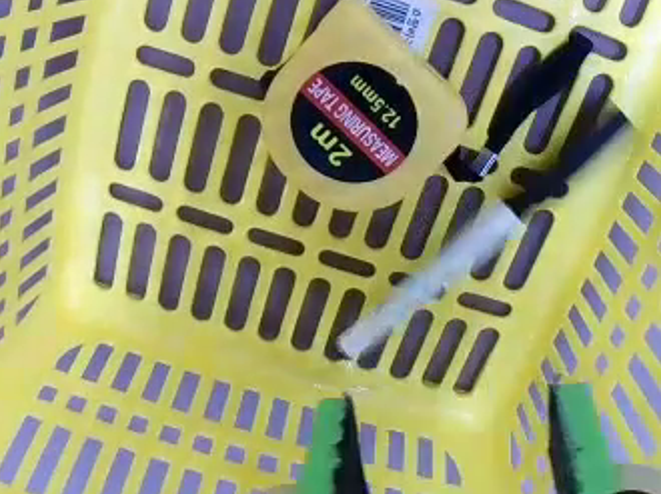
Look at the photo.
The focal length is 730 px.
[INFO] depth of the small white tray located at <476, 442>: Small white tray not found.
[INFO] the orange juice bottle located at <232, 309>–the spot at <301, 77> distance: No orange juice bottle in this image.
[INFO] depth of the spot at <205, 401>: 27.2 centimetres.
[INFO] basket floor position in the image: <229, 29>
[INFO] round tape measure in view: True.
